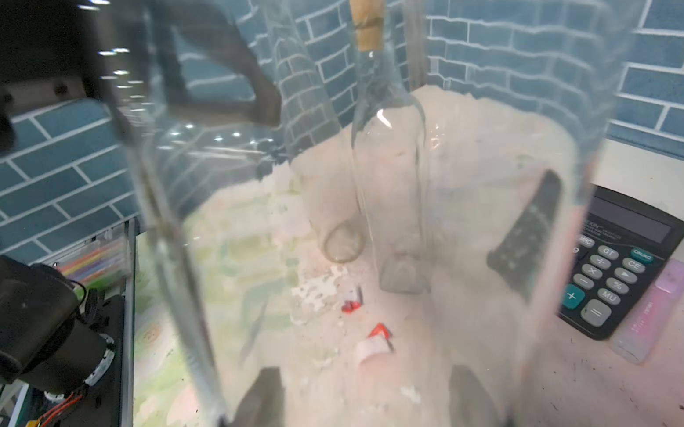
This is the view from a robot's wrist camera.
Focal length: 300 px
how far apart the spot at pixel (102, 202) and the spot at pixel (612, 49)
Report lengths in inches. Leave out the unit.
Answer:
32.0
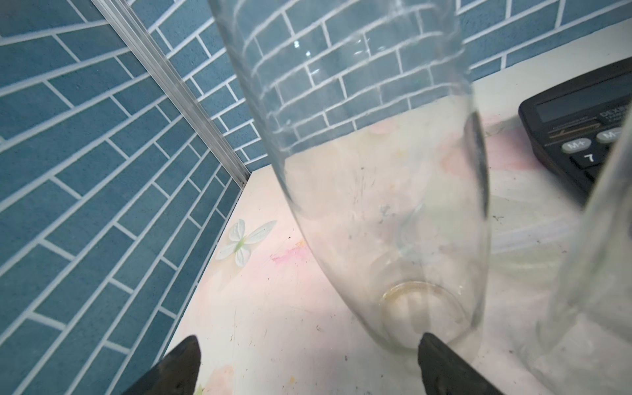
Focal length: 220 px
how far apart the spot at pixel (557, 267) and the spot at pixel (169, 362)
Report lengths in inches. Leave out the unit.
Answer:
9.5
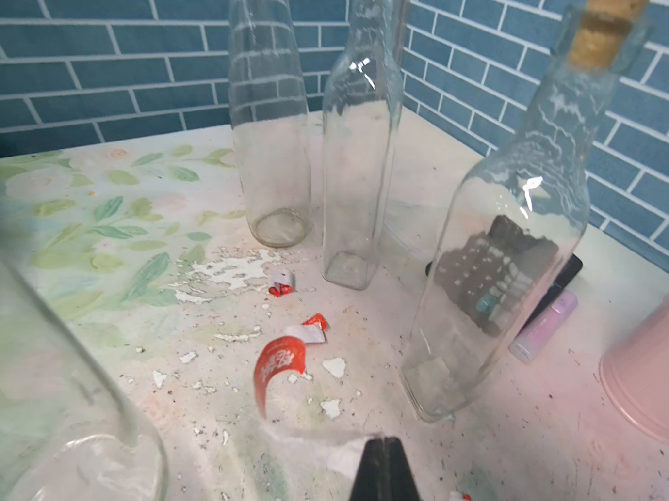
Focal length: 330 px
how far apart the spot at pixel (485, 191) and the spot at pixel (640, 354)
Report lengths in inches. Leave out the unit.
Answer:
9.6
